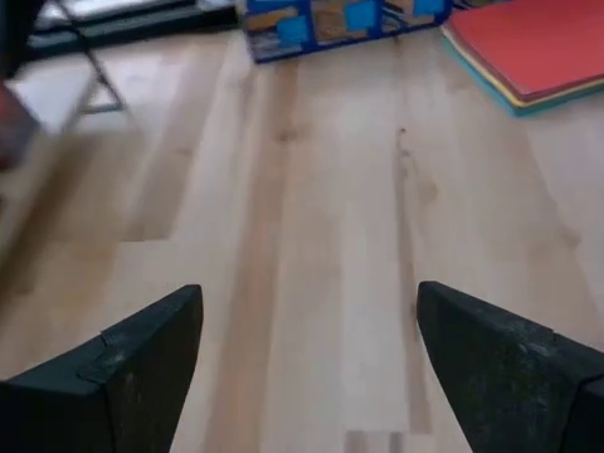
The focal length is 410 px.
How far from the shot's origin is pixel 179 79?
0.451 m

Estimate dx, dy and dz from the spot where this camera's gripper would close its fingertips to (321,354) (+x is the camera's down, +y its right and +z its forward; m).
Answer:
(0.054, 0.010, 0.129)

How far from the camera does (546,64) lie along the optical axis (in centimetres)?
33.8

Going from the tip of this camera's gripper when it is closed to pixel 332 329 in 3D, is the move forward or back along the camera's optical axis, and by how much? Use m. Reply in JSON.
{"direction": "forward", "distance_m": 0.138}

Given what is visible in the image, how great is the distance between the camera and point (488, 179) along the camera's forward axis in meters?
0.297

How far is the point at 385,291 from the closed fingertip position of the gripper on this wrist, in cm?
15.6

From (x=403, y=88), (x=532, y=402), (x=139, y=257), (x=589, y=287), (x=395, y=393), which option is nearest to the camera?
(x=532, y=402)

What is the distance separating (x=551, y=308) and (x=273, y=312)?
159 millimetres

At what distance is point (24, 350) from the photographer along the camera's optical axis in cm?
26.9

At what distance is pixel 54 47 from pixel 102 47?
0.069 metres

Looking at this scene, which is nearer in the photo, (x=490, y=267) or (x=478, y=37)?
(x=490, y=267)

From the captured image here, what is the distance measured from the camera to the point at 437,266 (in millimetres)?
263

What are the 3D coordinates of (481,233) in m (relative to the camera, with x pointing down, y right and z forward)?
(0.005, 0.115, 0.272)

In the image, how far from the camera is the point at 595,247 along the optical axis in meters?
0.255

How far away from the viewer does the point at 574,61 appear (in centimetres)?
33.5

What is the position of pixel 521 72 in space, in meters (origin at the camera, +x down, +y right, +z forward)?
(-0.122, 0.173, 0.336)

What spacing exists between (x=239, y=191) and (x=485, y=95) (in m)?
0.219

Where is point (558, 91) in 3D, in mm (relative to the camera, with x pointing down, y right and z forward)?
(-102, 192, 323)

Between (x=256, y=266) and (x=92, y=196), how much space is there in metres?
0.182

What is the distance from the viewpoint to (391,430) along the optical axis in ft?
0.688

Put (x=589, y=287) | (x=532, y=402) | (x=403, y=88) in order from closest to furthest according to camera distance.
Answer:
(x=532, y=402) → (x=589, y=287) → (x=403, y=88)

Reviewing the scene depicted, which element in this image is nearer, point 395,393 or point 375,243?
point 395,393

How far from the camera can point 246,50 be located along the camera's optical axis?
46.3 centimetres

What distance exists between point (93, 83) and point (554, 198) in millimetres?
413

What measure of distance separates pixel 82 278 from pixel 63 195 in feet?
0.356

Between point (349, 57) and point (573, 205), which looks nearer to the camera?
point (573, 205)

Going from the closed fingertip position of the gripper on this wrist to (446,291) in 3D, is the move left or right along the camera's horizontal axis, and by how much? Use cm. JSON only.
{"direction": "right", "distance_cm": 3.3}
